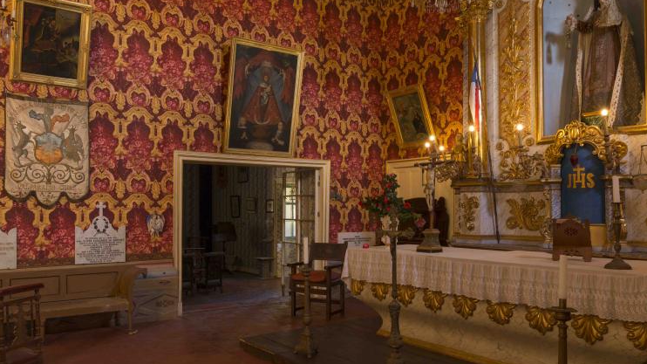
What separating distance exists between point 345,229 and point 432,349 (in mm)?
4721

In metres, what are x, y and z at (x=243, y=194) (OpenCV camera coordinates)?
(-2.13, 0.33, 14.14)

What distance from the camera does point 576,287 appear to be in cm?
417

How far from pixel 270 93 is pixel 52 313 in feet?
15.2

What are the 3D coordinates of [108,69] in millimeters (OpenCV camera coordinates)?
(-3129, -1637, 7759)

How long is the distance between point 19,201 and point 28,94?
1.43 meters

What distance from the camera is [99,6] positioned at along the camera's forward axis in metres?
7.70

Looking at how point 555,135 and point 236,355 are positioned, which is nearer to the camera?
point 236,355

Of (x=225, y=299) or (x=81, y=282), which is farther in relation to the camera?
(x=225, y=299)

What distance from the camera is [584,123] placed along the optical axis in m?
7.19

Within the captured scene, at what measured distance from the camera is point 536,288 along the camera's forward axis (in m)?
4.44

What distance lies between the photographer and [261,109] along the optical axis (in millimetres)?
8908

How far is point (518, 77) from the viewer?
801cm

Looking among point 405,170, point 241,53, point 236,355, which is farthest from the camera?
point 405,170

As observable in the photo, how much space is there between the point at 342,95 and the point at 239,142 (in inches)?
98.0

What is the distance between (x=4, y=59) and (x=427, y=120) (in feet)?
21.6

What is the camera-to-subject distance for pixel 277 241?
12.2 meters

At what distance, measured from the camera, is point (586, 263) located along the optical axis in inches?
182

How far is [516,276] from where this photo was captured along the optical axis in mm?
4598

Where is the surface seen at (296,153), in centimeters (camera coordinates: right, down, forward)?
(-50, -52, 961)

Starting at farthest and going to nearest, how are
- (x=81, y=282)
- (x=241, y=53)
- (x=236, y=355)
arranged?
1. (x=241, y=53)
2. (x=81, y=282)
3. (x=236, y=355)

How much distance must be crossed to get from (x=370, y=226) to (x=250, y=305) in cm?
294

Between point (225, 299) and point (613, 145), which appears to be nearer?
point (613, 145)
